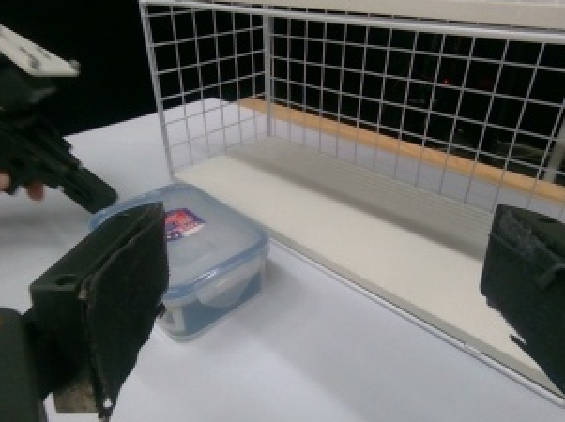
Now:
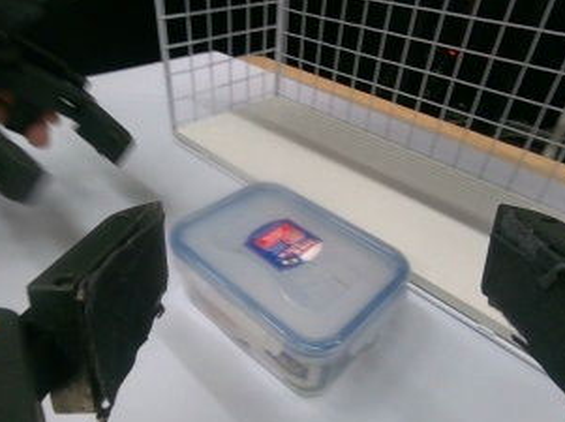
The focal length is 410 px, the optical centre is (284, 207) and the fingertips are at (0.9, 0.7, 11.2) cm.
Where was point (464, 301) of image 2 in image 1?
[449, 322]
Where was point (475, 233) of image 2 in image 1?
[462, 256]
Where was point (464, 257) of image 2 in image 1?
[450, 279]
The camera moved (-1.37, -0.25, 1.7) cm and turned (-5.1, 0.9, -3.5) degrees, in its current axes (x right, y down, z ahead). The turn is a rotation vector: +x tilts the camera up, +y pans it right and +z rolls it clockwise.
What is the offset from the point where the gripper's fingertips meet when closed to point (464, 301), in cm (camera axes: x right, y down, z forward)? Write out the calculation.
Same point in image 1: (449, 322)
Lens distortion: small
Corrected for the turn = (449, 322) rotated by (5.1, -0.9, 3.5) degrees = (432, 292)
Parallax in x = 432 - 464 = -32 px
Pixels from centre = 432 - 284 = 148 px
Depth = (focal length * move right - pixels from centre * move ahead) / parallax = (410 * (-1.37) - 148 * 1.7) / (-32) = (-561.7 - 251.6) / (-32) = -813.3 / (-32) = 25.4 cm
Right of the camera = (x - centre x) * depth / focal length = (464 - 284) * 25.4 / 410 = 11.2 cm
Down from the camera = (y - centre y) * depth / focal length = (301 - 207) * 25.4 / 410 = 5.8 cm
Offset = (right, down, depth) - fingertips = (11.2, 5.8, 25.4) - (0.9, 0.7, 11.2) = (10.3, 5.1, 14.2) cm
Between the fingers? no
